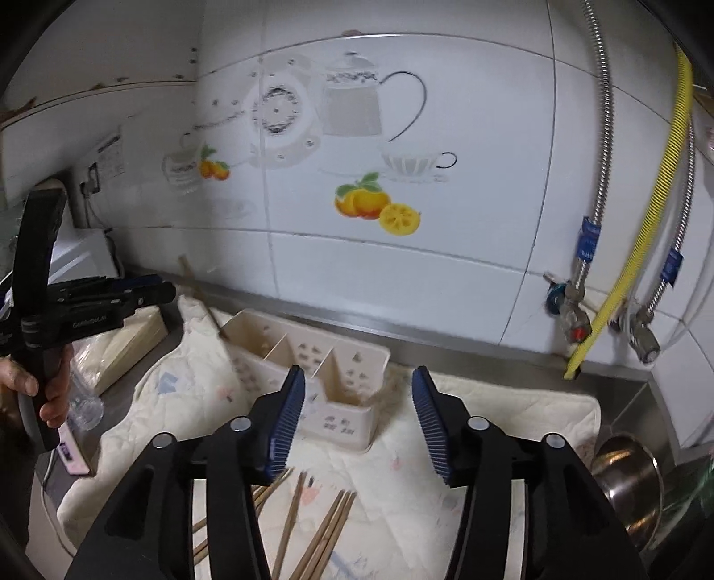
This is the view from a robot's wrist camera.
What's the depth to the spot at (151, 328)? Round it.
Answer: 46 cm
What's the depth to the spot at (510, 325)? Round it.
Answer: 31 cm
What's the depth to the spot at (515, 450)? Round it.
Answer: 6 cm
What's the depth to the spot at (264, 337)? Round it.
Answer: 35 cm
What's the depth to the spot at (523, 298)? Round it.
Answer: 29 cm
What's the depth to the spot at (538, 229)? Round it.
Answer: 24 cm
